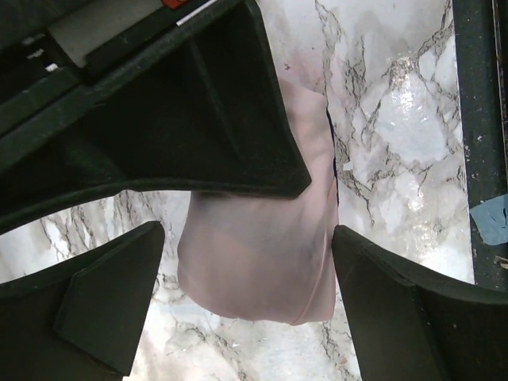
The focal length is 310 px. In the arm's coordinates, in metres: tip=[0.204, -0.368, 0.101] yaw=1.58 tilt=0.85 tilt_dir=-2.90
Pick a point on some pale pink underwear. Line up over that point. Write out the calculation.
Pale pink underwear: at (262, 255)
Going straight down, the gripper lands at: (242, 233)
Gap right in the image ≈ 0.015 m
Gap up in the image ≈ -0.004 m
Image right, in the arm's axes = (cos(yaw), sin(yaw)) = (cos(1.58), sin(1.58)) = (-0.009, 1.000)
Image up, in the arm's axes = (-sin(yaw), cos(yaw)) = (-1.000, -0.009)
Move = gap right × image right + gap up × image up = 0.015 × (-0.009, 1.000) + (-0.004) × (-1.000, -0.009) = (0.004, 0.015) m
Goal = tip + move = (0.204, -0.368) + (0.004, 0.015) = (0.208, -0.353) m
Length of the move = √(0.004² + 0.015²) = 0.016 m
Lined up before the move (within 0.02 m)? 0.016 < 0.02, so yes
